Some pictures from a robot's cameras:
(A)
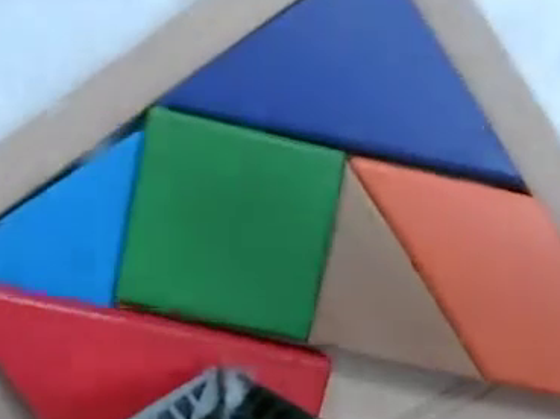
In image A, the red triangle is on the left.
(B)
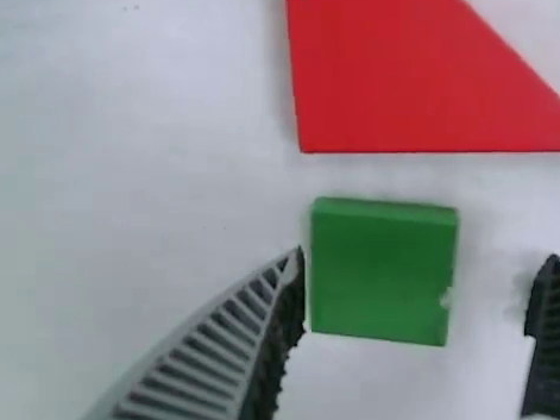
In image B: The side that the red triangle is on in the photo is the right.
